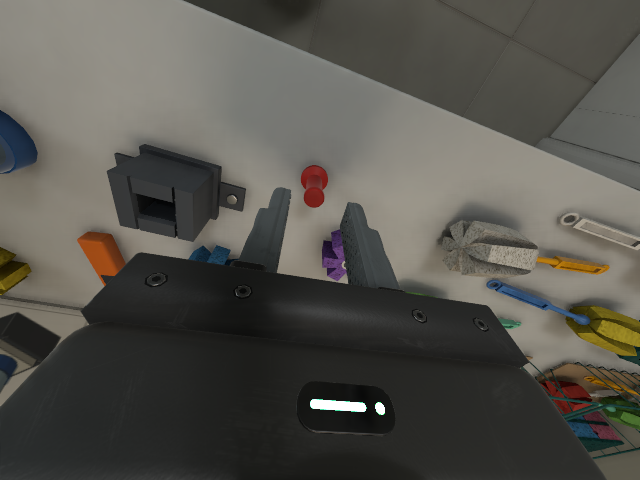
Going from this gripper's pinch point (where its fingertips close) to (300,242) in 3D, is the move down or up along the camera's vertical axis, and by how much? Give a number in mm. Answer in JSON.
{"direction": "down", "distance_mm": 24}

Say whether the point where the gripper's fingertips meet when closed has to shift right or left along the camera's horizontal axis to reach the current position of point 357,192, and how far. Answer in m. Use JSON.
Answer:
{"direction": "right", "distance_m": 0.037}

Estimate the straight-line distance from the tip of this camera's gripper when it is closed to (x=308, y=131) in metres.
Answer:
0.069

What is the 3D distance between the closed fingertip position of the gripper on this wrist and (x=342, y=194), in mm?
66

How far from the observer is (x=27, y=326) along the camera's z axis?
0.919 ft

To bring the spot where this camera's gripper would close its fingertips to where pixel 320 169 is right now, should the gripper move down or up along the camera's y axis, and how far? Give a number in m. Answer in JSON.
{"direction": "up", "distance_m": 0.038}

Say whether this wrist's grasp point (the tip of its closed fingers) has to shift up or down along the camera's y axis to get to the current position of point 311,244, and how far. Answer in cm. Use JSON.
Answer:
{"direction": "down", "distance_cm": 2.6}

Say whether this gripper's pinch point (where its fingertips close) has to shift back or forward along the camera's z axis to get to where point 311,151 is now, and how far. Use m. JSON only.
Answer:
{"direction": "forward", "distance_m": 0.034}

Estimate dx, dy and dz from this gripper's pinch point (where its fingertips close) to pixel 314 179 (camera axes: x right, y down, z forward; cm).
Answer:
(-0.2, -2.7, 2.8)

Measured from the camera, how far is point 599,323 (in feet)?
0.926

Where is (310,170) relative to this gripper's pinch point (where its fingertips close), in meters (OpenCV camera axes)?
(-0.006, -0.037, 0.037)

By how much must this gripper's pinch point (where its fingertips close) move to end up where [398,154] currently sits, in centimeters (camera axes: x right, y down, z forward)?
(6.7, -5.0, 3.7)

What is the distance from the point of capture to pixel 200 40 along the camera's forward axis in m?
0.144

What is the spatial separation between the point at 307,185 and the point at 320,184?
10 mm

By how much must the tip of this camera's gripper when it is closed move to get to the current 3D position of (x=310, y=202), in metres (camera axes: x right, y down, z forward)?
(-0.005, -0.007, 0.017)

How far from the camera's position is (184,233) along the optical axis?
0.175 metres

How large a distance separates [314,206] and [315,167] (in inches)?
1.56

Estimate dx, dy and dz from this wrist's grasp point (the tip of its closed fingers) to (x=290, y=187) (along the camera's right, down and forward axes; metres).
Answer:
(-0.025, -0.026, 0.053)

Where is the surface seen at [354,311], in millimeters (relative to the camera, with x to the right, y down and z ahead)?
(9, 20, 62)
